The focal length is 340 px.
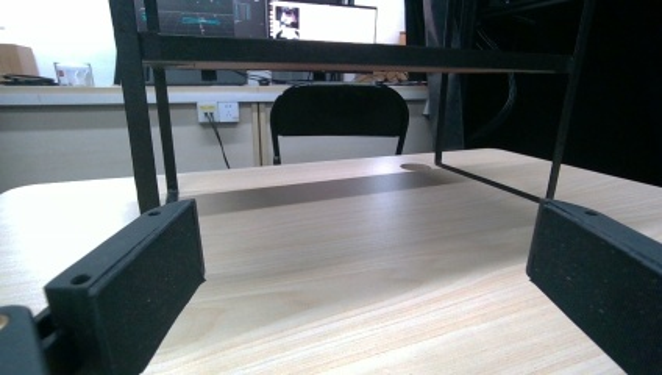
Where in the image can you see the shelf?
(344,53)

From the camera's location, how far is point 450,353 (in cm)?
17.8

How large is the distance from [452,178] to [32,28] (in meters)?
4.143

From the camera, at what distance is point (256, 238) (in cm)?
32.9

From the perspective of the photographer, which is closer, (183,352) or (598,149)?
(183,352)

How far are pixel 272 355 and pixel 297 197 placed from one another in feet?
0.903

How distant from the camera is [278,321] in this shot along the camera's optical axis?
20.8 centimetres

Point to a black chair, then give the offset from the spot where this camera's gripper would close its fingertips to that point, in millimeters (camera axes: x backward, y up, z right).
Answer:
(339, 117), offset (-907, 218, 16)

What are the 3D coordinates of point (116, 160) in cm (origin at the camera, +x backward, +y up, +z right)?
(-139.8, 11.6, -89.0)

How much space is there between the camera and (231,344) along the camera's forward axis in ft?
0.621

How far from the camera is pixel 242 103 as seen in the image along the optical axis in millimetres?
1530

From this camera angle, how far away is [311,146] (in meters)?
1.521

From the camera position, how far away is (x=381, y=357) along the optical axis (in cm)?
17.8

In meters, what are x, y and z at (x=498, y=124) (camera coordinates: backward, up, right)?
(-1.484, 0.280, 0.736)

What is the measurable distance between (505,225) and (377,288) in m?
0.180

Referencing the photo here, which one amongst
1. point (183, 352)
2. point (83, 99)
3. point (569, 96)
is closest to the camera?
point (183, 352)

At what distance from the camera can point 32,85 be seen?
4.371ft

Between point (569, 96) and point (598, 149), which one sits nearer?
point (569, 96)

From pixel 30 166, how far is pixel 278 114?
3.457 feet
